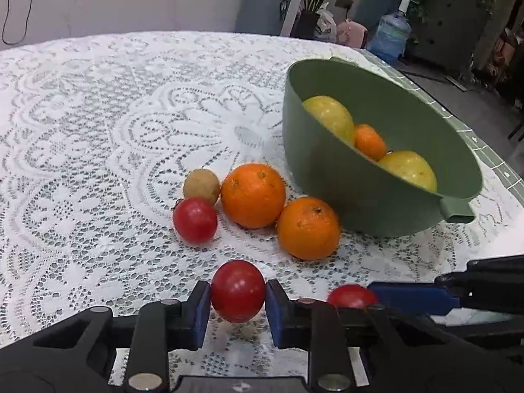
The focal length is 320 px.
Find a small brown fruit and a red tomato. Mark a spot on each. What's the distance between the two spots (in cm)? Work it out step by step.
Small brown fruit: pixel (201, 187), depth ~ 21.9 cm
Red tomato: pixel (238, 290), depth ~ 14.5 cm
Gap across the image ~ 5.9 cm
Depth gap = 21.9 - 14.5 = 7.4 cm
Total distance = sqrt(gap across the image**2 + depth gap**2) = sqrt(5.9**2 + 7.4**2) = 9.5 cm
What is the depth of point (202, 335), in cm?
11.1
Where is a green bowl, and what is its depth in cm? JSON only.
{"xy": [347, 187], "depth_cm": 20.8}
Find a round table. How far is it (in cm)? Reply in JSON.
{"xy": [23, 148], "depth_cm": 23.5}
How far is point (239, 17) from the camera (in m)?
1.519
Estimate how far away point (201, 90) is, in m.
0.350
